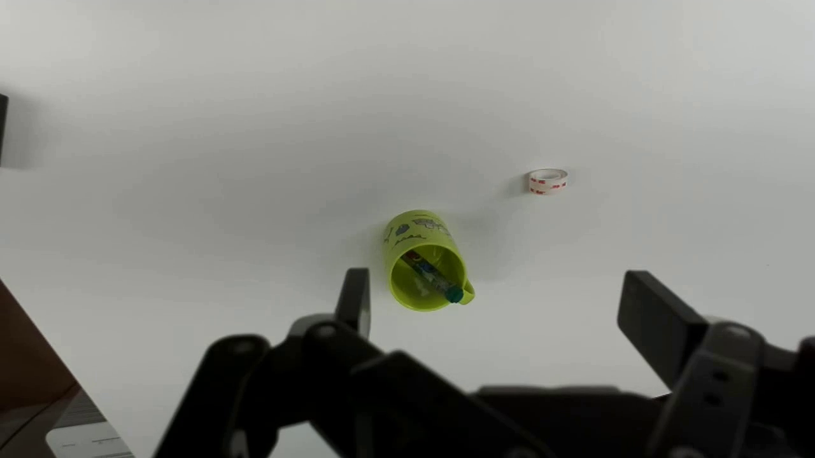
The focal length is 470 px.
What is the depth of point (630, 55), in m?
0.520
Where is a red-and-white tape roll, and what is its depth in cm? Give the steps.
Position in the image: (547, 179)
Opposite edges: (529, 181), (567, 181)
Apparent size = 567 - 529 = 38 px
True size ≈ 4.2 cm
Distance from the camera = focal length × true size / apparent size = 470 × 4.2 / 38 = 51.9 cm
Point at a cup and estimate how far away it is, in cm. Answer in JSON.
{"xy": [417, 233], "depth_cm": 50.4}
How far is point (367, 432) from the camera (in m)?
0.098
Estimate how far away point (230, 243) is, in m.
0.556
